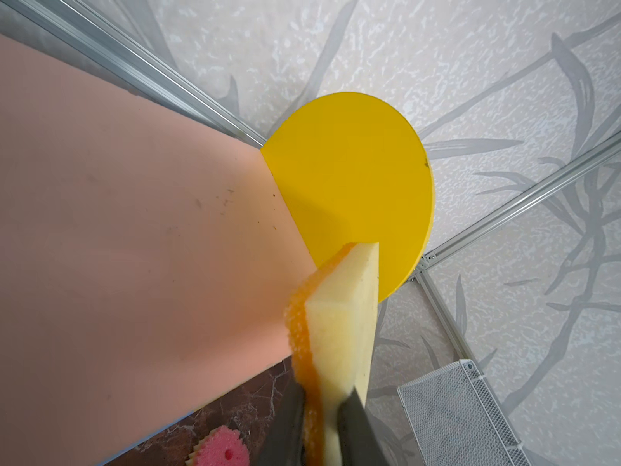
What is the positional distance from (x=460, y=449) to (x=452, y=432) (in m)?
0.032

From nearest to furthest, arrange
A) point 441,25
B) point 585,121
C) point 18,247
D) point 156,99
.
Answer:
1. point 18,247
2. point 156,99
3. point 441,25
4. point 585,121

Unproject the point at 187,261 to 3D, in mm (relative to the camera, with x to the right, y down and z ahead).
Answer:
(-70, 15, 152)

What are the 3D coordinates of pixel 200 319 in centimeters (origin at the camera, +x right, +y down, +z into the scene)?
(-5.7, 4.2, 13.9)

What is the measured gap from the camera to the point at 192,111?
309 millimetres

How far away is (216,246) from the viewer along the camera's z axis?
175mm

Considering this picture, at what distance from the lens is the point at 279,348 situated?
0.551ft

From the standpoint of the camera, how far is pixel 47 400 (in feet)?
0.283

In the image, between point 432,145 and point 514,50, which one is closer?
point 514,50

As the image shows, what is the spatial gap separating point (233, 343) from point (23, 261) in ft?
0.301

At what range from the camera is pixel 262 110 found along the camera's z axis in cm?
35.8

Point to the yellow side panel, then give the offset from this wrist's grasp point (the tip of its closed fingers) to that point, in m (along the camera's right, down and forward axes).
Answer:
[352, 181], offset (0.036, -0.094, 0.143)

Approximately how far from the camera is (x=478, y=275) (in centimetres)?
69.8

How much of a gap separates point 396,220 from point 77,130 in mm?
213

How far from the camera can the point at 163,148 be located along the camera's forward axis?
0.187 m

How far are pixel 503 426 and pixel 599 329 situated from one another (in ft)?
0.911

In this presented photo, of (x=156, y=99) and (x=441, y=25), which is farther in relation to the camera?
(x=441, y=25)

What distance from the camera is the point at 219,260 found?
0.170m
